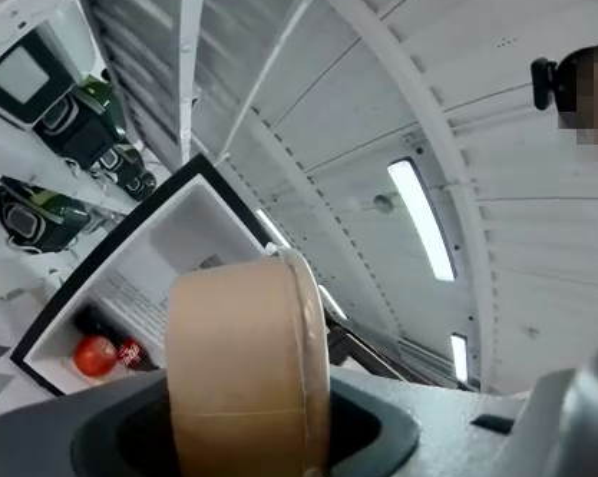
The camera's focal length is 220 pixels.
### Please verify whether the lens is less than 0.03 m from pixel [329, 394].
no

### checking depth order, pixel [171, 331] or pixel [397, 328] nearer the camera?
pixel [171, 331]

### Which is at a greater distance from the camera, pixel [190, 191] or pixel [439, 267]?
pixel [439, 267]

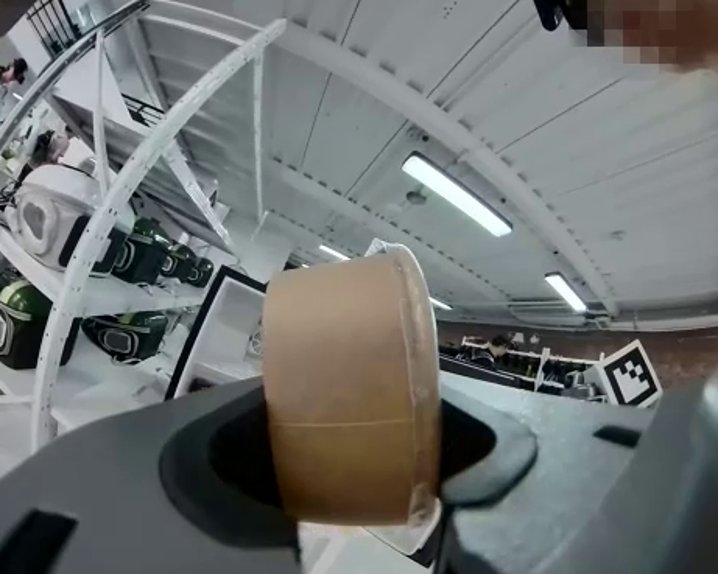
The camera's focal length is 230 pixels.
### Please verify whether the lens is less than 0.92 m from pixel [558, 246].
no

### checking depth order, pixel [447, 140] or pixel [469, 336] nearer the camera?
pixel [447, 140]

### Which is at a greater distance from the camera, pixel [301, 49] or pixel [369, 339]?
pixel [301, 49]

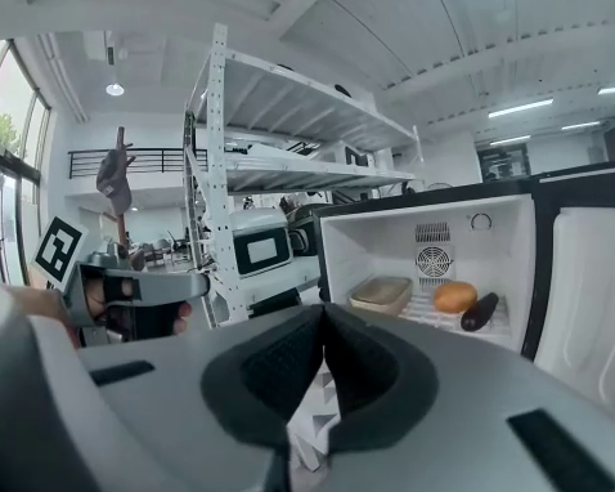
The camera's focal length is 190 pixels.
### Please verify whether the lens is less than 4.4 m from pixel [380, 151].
yes

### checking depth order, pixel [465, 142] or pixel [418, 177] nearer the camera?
pixel [418, 177]

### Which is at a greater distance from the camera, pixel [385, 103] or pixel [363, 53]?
pixel [385, 103]

